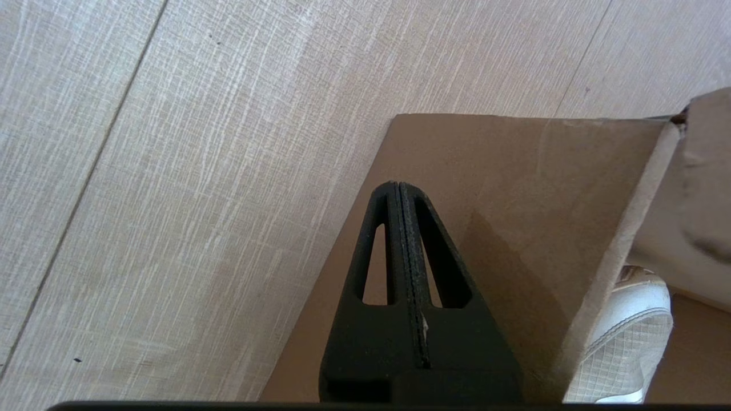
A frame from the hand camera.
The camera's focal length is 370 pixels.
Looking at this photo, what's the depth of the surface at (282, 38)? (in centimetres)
18.6 centimetres.
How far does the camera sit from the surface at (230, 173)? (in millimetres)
190 millimetres.
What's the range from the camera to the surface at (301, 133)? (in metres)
0.201 metres.
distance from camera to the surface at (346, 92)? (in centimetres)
20.7 centimetres.
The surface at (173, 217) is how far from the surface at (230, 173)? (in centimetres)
3.5 centimetres.
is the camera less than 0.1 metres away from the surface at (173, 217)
No.
